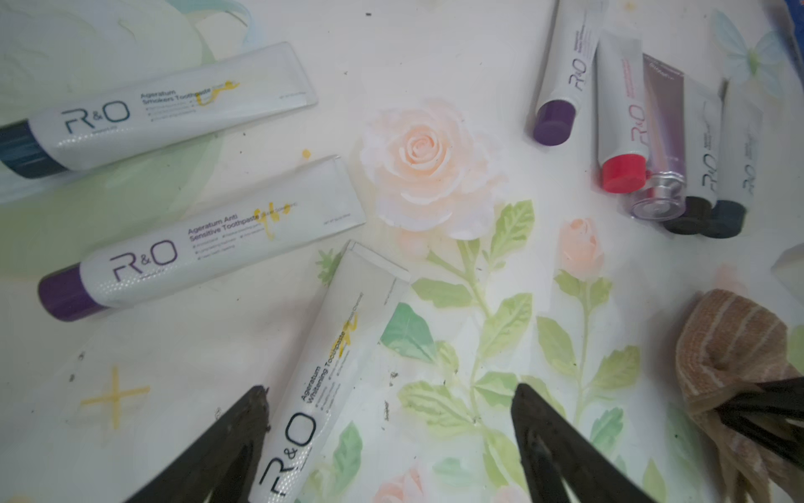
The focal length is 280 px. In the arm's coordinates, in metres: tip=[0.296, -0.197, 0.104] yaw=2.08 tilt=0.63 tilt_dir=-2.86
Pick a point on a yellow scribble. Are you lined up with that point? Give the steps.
Yellow scribble: at (349, 329)
Spot straight below the gripper: (375, 352)
Gap right in the image ≈ -0.015 m
Gap up in the image ≈ 0.014 m
Image right, in the arm's axes = (cos(yaw), sin(yaw)) = (cos(2.08), sin(2.08)) = (-0.487, 0.873)
Image up, in the arm's axes = (-sin(yaw), cos(yaw)) = (-0.873, -0.487)
Move = gap right * image right + gap up * image up = -0.015 * (-0.487, 0.873) + 0.014 * (-0.873, -0.487) = (-0.005, -0.020) m
Target = tip + move = (0.296, -0.197) + (-0.005, -0.020) = (0.291, -0.217) m
Distance to move = sqrt((-0.005)^2 + (-0.020)^2) = 0.021 m
Lined up (within 0.02 m)? 0.021 >= 0.02, so no
